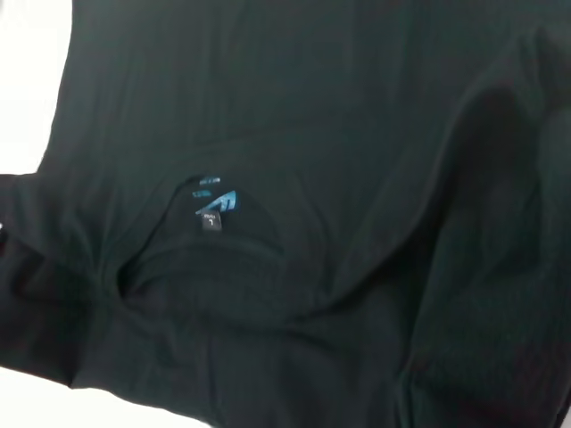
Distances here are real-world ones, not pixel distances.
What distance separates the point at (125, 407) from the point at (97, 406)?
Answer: about 0.036 metres
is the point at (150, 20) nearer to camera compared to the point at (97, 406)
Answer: no
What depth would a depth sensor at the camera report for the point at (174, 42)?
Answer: about 0.453 metres
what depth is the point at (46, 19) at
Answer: about 0.636 metres
